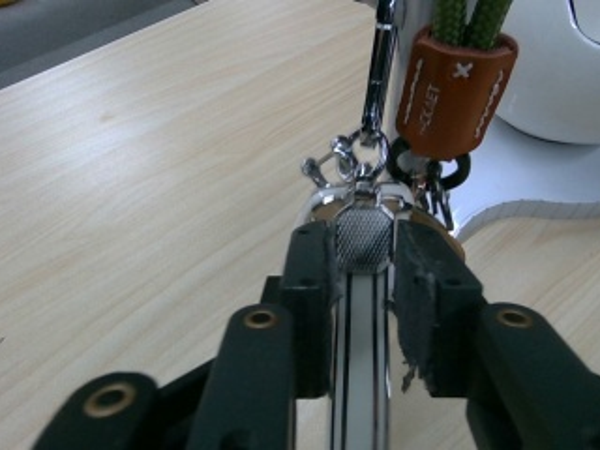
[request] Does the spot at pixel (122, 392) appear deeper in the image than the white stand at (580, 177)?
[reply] no
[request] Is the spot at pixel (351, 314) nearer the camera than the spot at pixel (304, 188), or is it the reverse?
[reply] spot at pixel (351, 314)
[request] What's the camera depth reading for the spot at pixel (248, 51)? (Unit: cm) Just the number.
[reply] 32.7
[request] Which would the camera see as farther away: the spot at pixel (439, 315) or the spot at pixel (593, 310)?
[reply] spot at pixel (593, 310)
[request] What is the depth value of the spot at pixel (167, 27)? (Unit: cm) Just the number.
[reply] 35.4
